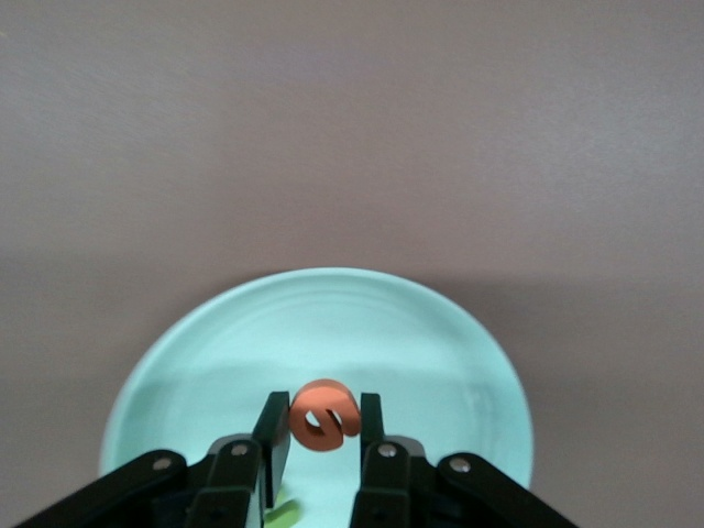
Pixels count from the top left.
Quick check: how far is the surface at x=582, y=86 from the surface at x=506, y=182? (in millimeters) roughly 61mm
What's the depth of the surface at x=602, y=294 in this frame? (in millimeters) The surface at x=602, y=294 sits about 228mm away.
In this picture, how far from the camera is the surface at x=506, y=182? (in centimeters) 21.4cm or so.
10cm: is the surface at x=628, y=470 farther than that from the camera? Yes.
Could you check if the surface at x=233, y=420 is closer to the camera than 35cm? Yes.
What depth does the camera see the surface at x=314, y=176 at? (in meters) Maybe 0.203m.
